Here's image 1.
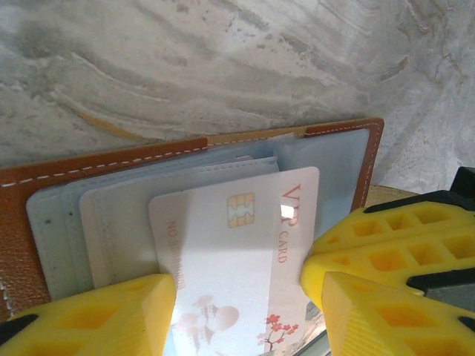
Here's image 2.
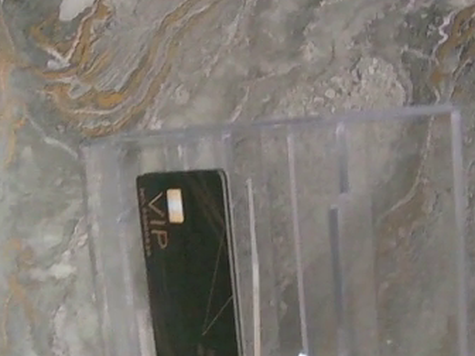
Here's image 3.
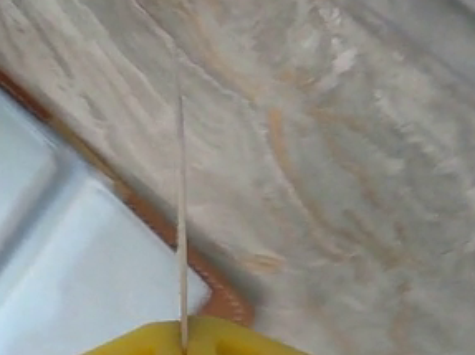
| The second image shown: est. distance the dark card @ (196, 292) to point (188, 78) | 8 centimeters |
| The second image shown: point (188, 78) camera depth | 21 centimeters |
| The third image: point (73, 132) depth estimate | 23 centimeters |
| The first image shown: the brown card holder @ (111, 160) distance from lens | 7 centimeters |
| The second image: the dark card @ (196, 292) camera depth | 18 centimeters |
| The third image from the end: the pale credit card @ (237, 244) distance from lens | 10 centimeters |
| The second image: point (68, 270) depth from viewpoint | 21 centimeters |
